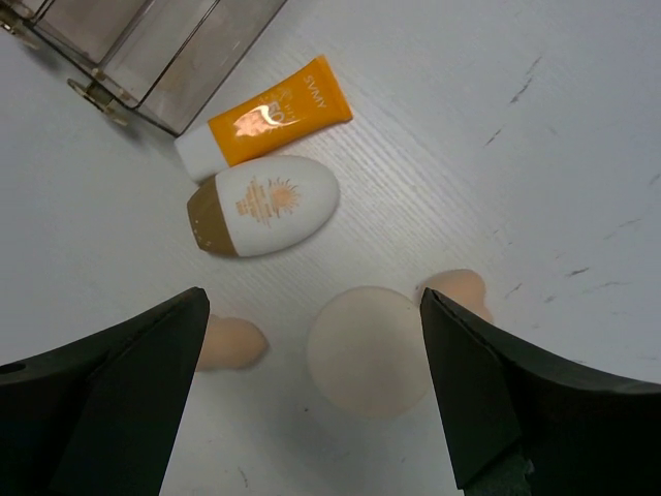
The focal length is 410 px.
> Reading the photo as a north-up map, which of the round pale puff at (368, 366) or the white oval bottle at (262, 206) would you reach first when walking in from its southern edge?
the round pale puff
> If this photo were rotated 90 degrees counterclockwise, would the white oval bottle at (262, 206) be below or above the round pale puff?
below
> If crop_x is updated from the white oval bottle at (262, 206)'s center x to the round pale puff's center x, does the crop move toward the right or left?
right
